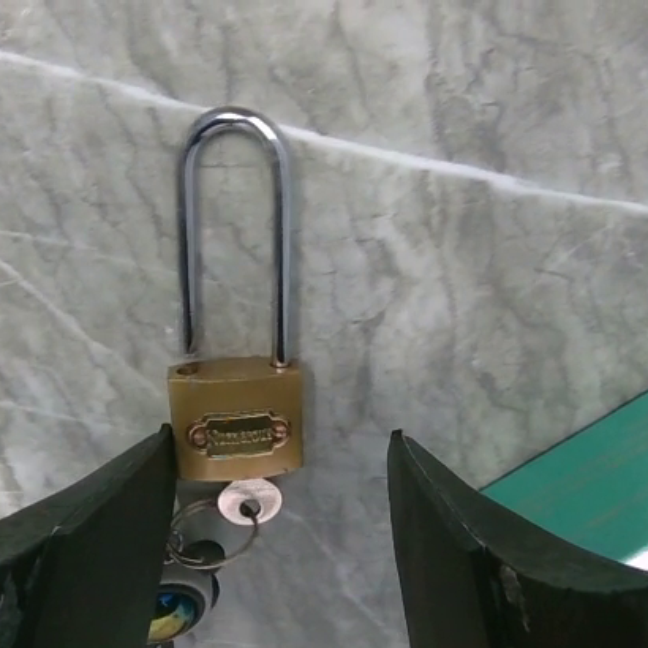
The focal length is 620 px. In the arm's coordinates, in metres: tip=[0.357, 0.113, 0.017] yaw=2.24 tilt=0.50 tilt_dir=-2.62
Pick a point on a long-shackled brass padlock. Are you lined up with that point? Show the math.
Long-shackled brass padlock: pixel (239, 430)
Where the gripper would land: (278, 453)
Error right in the image ≈ -0.010 m
Error up in the image ≈ 0.009 m
Image right, in the arm's axes = (cos(yaw), sin(yaw)) = (cos(2.24), sin(2.24)) = (-0.620, 0.784)
Image up, in the arm's axes = (-sin(yaw), cos(yaw)) = (-0.784, -0.620)
Move = error right × image right + error up × image up = -0.010 × (-0.620, 0.784) + 0.009 × (-0.784, -0.620) = (-0.001, -0.013) m
Goal = tip + move = (0.357, 0.113) + (-0.001, -0.013) = (0.356, 0.100) m
Distance to move = √((-0.001)² + (-0.013)²) = 0.013 m
Lined up (within 0.02 m)? 0.013 < 0.02, so yes
